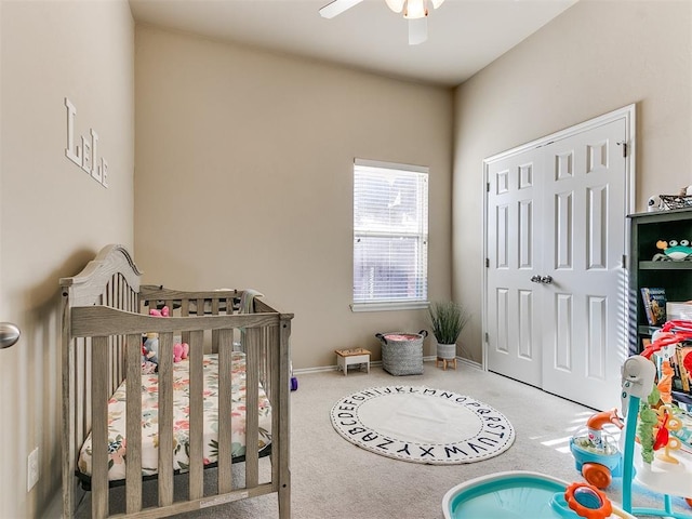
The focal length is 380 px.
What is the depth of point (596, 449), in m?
1.784
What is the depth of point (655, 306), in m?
2.074
